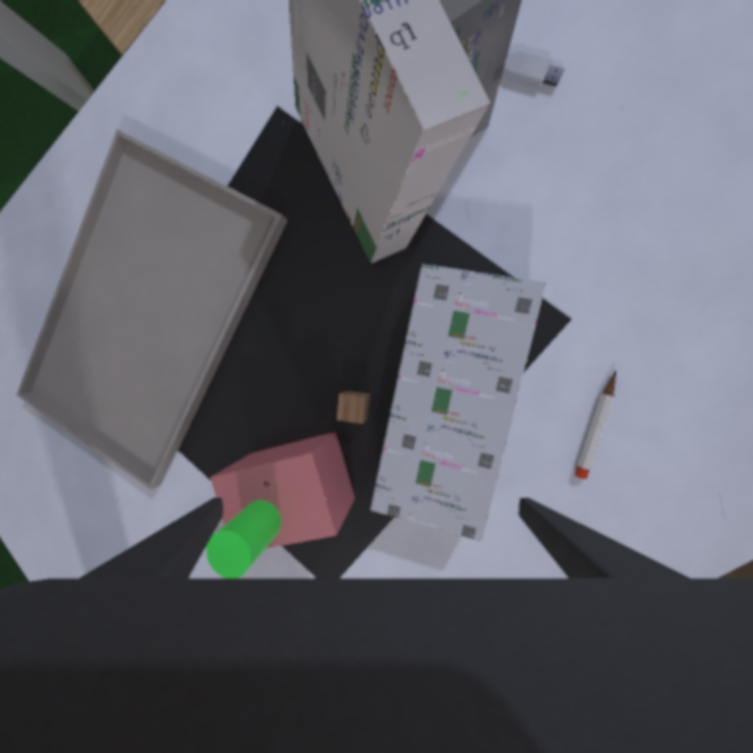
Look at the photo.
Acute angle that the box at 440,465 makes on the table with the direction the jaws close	79°
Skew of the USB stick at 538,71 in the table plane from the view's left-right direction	23°
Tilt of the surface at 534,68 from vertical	89°
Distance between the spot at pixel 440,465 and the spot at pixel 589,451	13 cm
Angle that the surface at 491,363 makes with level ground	0°
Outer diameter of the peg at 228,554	3 cm
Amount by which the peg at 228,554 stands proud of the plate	5 cm
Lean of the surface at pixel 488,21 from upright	0°
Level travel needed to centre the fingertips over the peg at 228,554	14 cm
